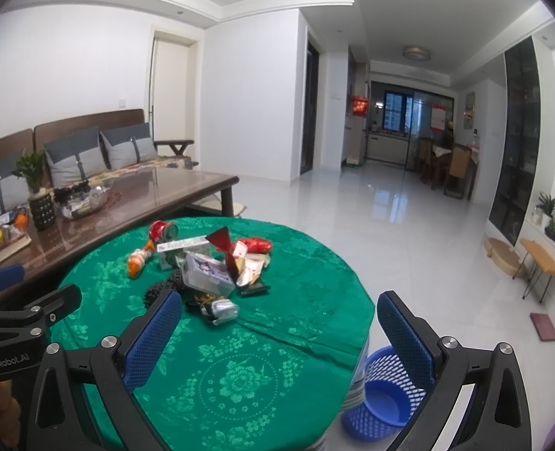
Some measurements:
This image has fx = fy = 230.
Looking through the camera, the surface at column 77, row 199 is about 0.61 m away.
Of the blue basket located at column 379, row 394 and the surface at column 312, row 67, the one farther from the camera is the surface at column 312, row 67.
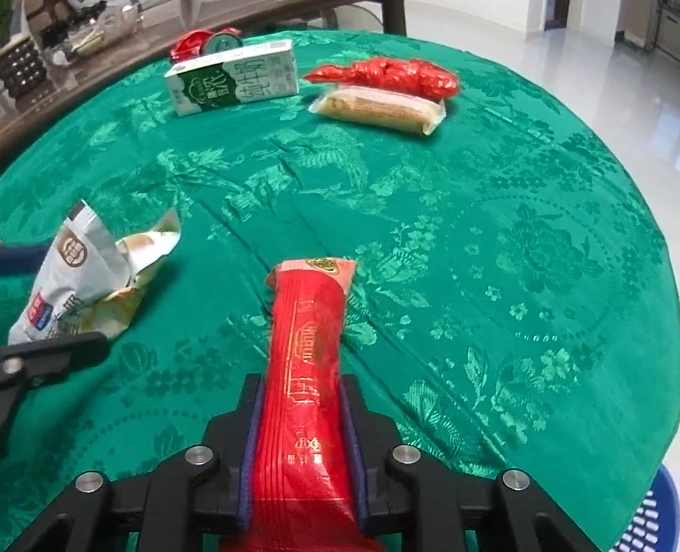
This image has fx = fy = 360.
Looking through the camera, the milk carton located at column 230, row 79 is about 0.28 m away.
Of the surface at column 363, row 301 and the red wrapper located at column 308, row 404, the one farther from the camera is the surface at column 363, row 301.
